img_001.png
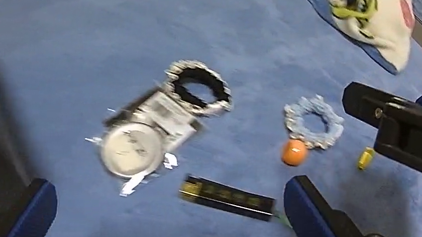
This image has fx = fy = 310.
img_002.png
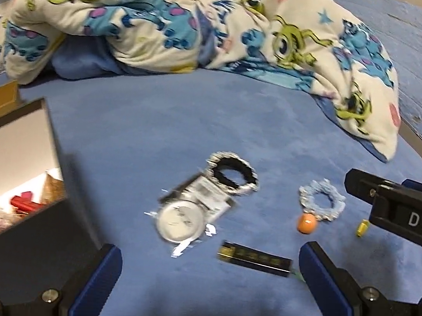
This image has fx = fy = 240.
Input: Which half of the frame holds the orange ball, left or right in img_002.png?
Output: right
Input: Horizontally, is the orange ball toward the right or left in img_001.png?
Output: right
